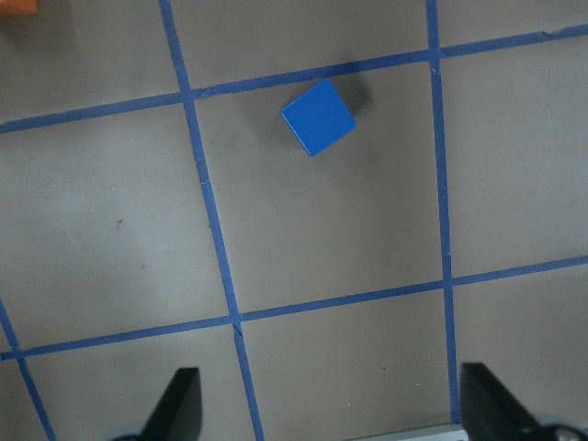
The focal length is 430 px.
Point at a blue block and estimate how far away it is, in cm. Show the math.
Location: (319, 118)
Edges: (303, 94), (335, 141)
Span in pixels = sqrt((335 - 303)^2 + (141 - 94)^2) = 57 px
True span ≈ 4.8 cm
Depth = focal length * true span / span in pixels = 430 * 4.8 / 57 = 36.2 cm
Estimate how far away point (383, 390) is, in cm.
51.0
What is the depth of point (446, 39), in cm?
40.1
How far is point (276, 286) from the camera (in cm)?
46.6
